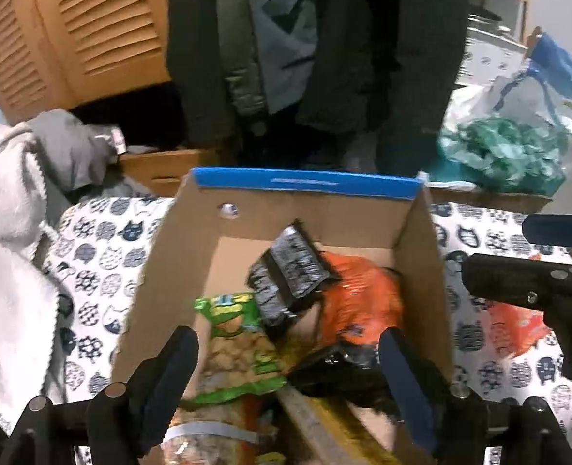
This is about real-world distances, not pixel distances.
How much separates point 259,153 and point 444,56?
22.08 inches

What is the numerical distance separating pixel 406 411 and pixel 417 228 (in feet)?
0.69

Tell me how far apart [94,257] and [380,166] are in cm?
47.5

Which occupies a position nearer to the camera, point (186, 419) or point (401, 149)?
point (186, 419)

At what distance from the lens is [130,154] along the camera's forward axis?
778 mm

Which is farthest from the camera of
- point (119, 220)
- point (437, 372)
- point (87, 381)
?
point (119, 220)

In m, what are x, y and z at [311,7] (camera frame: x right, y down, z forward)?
(0.047, -0.413, 0.428)

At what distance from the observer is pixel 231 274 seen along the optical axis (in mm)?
334

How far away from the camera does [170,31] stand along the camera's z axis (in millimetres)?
424

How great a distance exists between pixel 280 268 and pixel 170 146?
2.239ft

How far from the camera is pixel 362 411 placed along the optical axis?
0.760ft

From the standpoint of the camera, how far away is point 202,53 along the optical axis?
0.45m

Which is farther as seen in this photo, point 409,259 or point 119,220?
point 119,220

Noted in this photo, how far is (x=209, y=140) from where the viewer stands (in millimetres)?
569

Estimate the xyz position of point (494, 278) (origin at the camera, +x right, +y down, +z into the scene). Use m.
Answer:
(0.081, 0.017, 0.093)

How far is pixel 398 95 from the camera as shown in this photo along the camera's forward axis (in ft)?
1.28

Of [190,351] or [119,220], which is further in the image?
[119,220]

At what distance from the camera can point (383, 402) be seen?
0.18 metres

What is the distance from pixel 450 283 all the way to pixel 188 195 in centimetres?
29.5

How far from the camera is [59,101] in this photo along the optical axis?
59.3cm

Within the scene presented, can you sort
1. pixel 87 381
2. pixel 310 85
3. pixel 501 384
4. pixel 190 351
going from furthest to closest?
pixel 310 85, pixel 87 381, pixel 501 384, pixel 190 351

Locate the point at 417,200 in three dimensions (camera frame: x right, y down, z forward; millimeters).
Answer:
(124, -32, 260)

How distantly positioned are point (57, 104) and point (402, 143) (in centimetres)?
87.6
